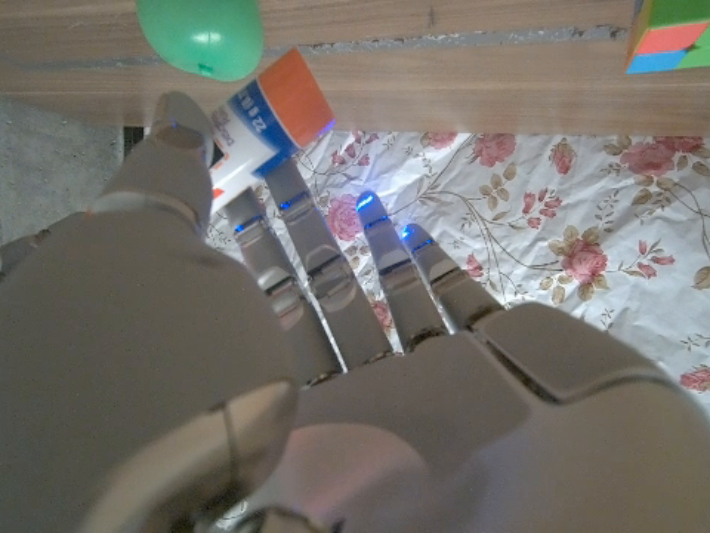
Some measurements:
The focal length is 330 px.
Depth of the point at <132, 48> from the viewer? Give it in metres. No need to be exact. Looks like 0.37 metres.
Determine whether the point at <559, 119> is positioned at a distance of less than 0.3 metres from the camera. no
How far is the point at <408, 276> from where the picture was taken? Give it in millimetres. Looks like 125 millimetres.
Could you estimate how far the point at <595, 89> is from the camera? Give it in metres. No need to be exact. It's roughly 0.34 metres from the lens.
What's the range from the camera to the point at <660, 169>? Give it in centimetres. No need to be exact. About 44 centimetres.
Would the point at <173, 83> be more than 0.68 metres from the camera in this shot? no
